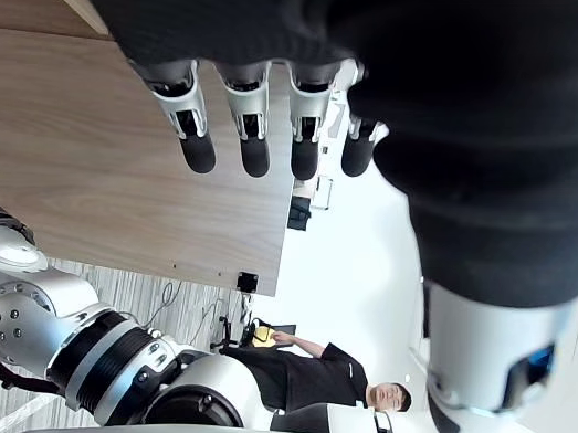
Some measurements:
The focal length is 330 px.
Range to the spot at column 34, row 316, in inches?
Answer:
Roughly 9.9 inches from the viewpoint.
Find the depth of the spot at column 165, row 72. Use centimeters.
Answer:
Estimated at 12.1 centimeters.
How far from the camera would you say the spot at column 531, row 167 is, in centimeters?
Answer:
Its depth is about 6.1 centimeters.
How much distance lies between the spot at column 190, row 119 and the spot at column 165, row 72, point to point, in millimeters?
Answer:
Around 44 millimeters.
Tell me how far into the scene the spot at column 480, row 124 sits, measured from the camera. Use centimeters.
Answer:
Roughly 5.8 centimeters from the viewpoint.
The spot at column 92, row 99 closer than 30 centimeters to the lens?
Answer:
no
